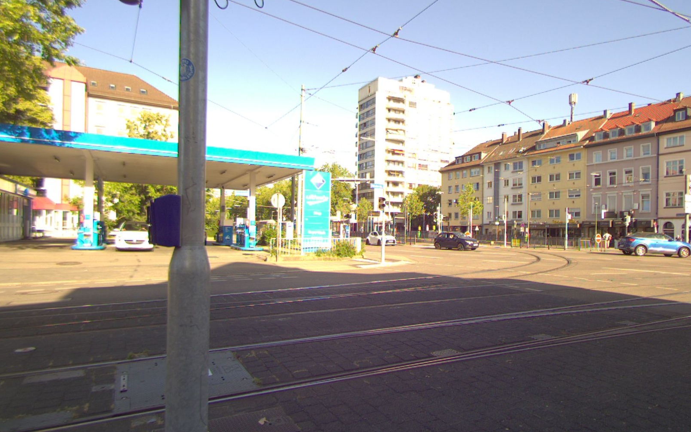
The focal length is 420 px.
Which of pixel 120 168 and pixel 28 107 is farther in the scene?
pixel 28 107

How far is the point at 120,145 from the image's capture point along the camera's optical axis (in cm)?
2031

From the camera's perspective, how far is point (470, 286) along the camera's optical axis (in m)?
9.77

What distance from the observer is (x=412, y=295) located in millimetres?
8365

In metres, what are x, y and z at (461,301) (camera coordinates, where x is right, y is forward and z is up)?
(2.16, 7.71, -1.53)

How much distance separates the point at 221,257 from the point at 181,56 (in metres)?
17.3

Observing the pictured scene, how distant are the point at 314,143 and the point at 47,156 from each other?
50.6ft

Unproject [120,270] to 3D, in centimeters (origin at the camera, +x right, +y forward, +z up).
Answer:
(-707, 1390, -167)

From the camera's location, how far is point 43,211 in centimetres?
4705

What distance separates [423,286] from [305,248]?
10.6 meters

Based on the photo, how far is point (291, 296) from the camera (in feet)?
27.7

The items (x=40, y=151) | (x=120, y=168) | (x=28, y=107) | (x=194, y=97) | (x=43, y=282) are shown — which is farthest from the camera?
(x=28, y=107)

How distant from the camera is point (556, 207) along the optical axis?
65285mm

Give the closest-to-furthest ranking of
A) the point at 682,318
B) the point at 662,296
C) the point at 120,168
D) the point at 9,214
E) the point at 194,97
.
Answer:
the point at 194,97 → the point at 682,318 → the point at 662,296 → the point at 120,168 → the point at 9,214

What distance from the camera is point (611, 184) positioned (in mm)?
57587

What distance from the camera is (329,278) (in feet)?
37.4

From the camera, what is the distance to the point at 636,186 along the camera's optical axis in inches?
2142

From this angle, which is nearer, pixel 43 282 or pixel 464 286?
pixel 464 286

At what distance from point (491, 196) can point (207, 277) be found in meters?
72.4

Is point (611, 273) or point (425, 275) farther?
point (611, 273)

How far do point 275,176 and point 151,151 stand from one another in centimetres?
999

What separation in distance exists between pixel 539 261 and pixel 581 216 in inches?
2020

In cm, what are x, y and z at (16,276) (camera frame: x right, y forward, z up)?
(-902, 1230, -162)
